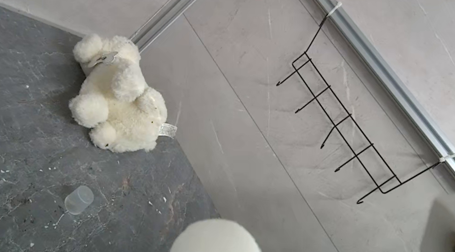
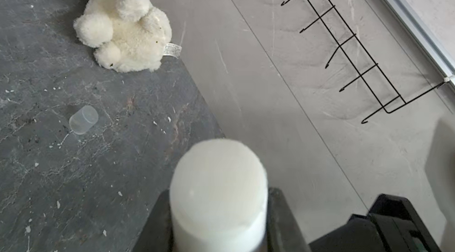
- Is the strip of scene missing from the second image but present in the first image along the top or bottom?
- top
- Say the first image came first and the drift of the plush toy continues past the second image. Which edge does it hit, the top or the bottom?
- the top
